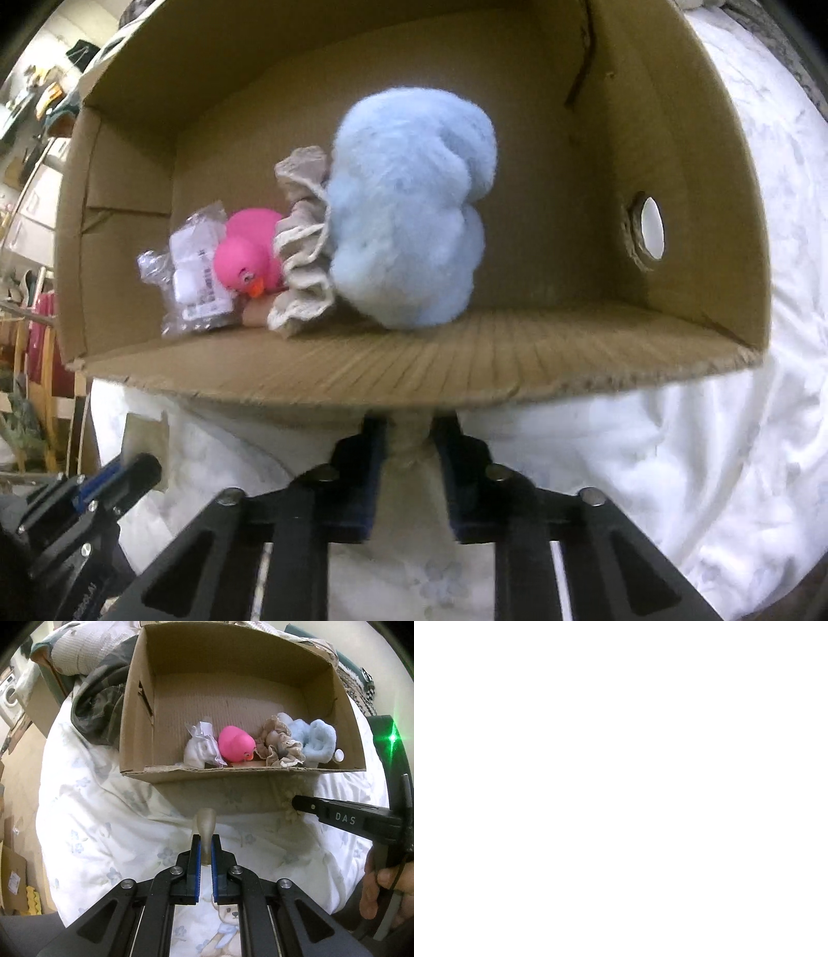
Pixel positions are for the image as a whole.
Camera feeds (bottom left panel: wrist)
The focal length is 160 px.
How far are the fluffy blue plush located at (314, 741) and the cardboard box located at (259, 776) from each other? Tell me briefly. About 90 mm.
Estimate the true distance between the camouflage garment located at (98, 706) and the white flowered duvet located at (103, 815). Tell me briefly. 160 mm
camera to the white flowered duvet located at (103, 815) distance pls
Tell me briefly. I'd estimate 155 mm.
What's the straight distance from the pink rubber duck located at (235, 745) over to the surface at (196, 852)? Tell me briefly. That's roughly 126 mm.
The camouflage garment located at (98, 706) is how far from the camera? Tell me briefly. The camera is 167 mm from the camouflage garment located at (98, 706).
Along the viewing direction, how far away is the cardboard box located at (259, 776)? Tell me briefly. I'd say 208 mm.
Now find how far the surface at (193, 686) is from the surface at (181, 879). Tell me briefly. They're about 242 mm apart.
